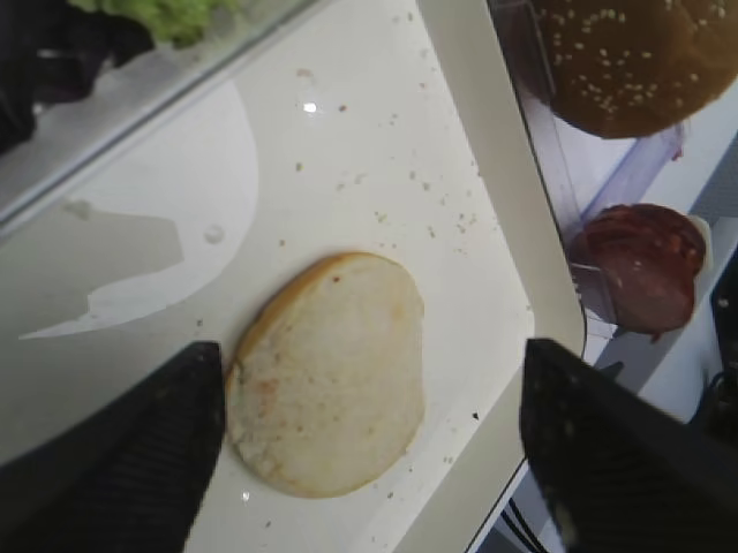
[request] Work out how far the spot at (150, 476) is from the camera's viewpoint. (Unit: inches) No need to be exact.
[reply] 3 inches
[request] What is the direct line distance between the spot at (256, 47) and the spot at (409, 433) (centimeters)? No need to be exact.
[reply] 17 centimeters
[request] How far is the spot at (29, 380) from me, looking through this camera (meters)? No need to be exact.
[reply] 0.14 meters
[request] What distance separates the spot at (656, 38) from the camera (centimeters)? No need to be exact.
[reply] 19 centimeters
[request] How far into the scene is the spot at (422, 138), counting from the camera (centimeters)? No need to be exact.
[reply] 23 centimeters
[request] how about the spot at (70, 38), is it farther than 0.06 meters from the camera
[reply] yes
